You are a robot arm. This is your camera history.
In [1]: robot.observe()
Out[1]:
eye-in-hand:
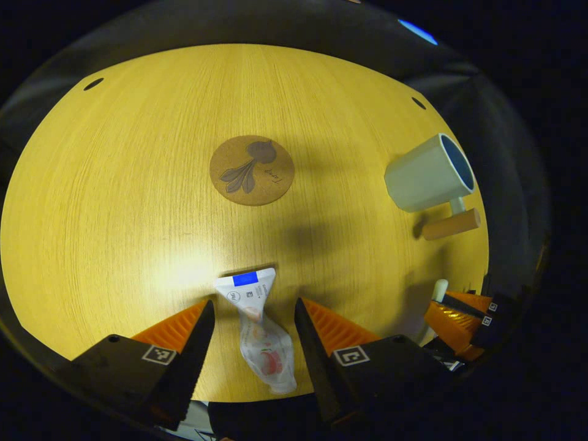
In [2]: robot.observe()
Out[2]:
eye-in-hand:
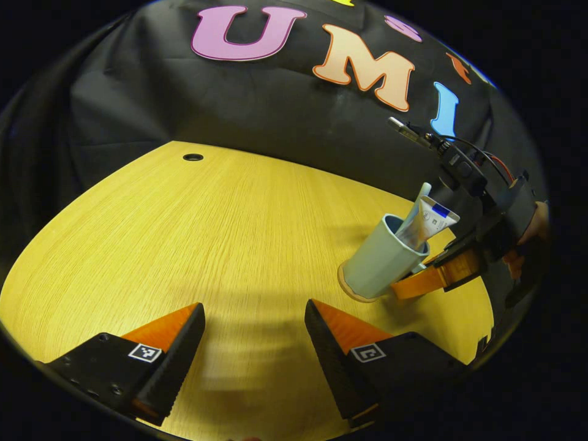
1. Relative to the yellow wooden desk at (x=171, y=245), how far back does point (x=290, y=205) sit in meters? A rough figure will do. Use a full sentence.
From the camera, point (x=290, y=205) is more distant than the yellow wooden desk at (x=171, y=245) by 0.16m.
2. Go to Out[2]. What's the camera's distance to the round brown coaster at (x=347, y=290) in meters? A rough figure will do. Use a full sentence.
The range from the camera to the round brown coaster at (x=347, y=290) is 0.24m.
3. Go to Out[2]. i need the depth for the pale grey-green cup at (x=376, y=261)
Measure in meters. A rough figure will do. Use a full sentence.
From the lens, the pale grey-green cup at (x=376, y=261) is about 0.21m away.
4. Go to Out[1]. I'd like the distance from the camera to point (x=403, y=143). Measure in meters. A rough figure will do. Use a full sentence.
Seen from the camera, point (x=403, y=143) lies at a depth of 0.27m.
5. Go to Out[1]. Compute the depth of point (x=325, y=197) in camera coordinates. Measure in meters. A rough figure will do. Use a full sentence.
Along the camera's viewing axis, point (x=325, y=197) is 0.19m out.
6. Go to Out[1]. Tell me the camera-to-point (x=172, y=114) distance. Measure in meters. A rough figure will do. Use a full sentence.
Point (x=172, y=114) sits 0.15m from the camera.
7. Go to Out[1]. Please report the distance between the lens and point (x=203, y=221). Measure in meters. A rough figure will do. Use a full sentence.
Point (x=203, y=221) has a depth from the camera of 0.15m.
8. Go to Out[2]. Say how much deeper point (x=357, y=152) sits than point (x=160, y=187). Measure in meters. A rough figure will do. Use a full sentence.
Subtracting the depth of point (x=160, y=187) from that of point (x=357, y=152) gives 0.31m.
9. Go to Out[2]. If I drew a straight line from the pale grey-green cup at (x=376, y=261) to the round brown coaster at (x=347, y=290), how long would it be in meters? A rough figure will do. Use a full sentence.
A string stretched from the pale grey-green cup at (x=376, y=261) to the round brown coaster at (x=347, y=290) would measure 0.06m.
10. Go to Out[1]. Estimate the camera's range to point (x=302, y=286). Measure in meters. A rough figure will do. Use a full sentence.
From the lens, point (x=302, y=286) is about 0.17m away.
